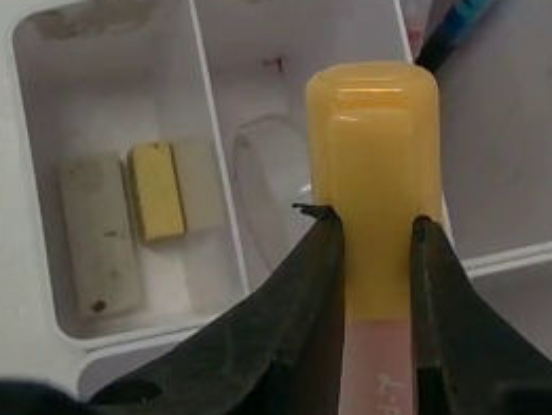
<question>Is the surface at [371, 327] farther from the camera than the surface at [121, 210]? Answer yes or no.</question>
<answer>no</answer>
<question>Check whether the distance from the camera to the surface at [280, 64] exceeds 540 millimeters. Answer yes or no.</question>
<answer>no</answer>
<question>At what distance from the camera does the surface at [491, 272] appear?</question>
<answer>I'd estimate 212 millimeters.</answer>
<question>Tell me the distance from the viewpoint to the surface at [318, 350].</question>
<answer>That's 106 millimeters.</answer>
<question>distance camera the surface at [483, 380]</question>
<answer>Somewhere near 78 millimeters.</answer>
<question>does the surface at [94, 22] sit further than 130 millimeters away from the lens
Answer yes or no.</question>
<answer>yes</answer>
